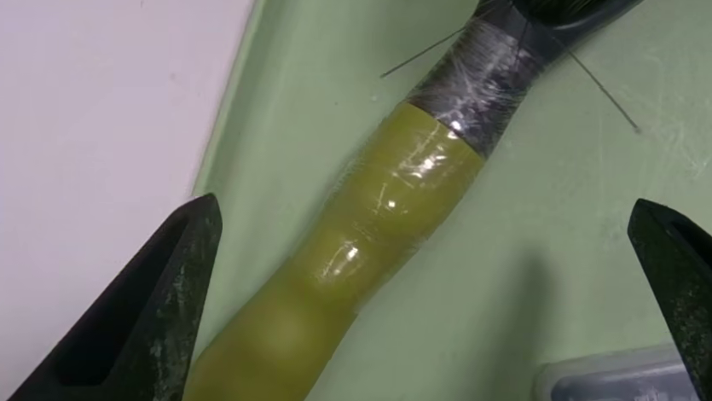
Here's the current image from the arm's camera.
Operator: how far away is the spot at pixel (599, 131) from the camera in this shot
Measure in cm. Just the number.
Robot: 15.9
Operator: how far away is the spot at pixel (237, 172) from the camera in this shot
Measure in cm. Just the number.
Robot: 16.5
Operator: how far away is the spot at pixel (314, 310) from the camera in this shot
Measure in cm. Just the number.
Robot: 13.4
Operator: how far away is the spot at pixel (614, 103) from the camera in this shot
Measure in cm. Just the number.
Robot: 16.0
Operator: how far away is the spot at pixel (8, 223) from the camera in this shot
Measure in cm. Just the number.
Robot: 16.8
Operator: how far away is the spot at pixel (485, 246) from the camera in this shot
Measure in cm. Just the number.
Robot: 15.7
